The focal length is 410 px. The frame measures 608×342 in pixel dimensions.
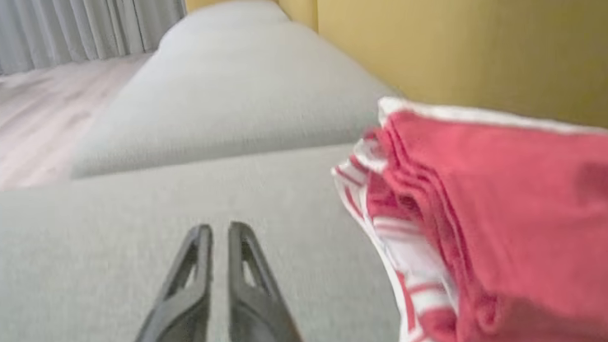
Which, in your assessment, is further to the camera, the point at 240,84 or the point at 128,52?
the point at 128,52

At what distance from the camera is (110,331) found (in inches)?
7.95

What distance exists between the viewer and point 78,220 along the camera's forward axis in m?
0.31

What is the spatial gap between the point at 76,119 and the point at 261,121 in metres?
1.64

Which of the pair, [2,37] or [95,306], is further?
[2,37]

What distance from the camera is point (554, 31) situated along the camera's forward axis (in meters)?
0.55

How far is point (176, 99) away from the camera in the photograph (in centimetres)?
68.5

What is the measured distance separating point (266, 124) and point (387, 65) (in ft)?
1.10

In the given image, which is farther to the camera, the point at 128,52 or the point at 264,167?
the point at 128,52

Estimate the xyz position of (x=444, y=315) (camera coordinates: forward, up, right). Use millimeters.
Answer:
(199, -67, 64)

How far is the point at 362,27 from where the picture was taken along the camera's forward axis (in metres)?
0.99

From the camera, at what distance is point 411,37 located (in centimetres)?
72.0

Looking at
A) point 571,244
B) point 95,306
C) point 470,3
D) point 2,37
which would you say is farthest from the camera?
point 2,37

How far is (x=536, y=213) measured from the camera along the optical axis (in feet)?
0.65

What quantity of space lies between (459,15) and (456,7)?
0.01 m

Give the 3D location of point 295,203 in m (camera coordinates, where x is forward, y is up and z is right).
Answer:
(0.323, -0.026, -0.007)

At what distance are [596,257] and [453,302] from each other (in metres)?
0.06

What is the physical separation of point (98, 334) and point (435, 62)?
1.930ft

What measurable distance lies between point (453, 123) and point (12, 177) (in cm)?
152.5

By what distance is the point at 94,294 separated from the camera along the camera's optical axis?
0.23 meters

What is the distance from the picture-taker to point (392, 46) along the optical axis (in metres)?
0.80

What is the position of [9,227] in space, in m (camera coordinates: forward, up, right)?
(0.304, -0.047, -0.251)

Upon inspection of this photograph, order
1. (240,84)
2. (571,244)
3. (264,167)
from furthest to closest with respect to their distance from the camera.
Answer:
(240,84) → (264,167) → (571,244)
